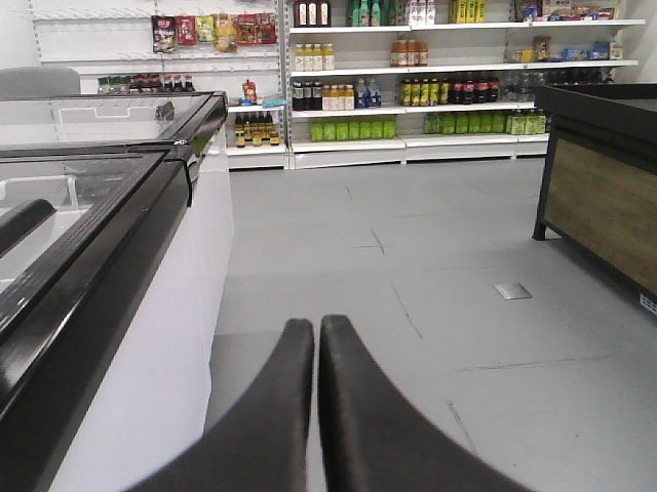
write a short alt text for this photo a quiet shop aisle with a grey floor and stocked shelves along the back wall.
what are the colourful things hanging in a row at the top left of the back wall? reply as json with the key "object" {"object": "snack packets"}
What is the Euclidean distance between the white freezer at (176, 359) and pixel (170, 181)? 0.28 metres
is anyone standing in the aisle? no, nobody's there
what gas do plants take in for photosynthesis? carbon dioxide
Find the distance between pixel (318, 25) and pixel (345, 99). 0.57 metres
